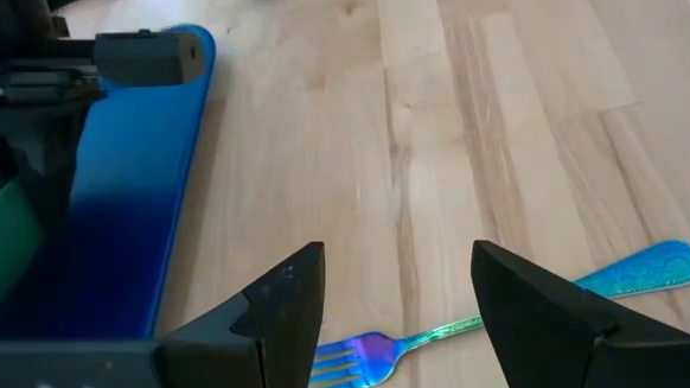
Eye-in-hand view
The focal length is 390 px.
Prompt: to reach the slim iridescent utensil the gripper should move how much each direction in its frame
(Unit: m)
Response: Left 0.014 metres, then down 0.088 metres, then forward 0.057 metres

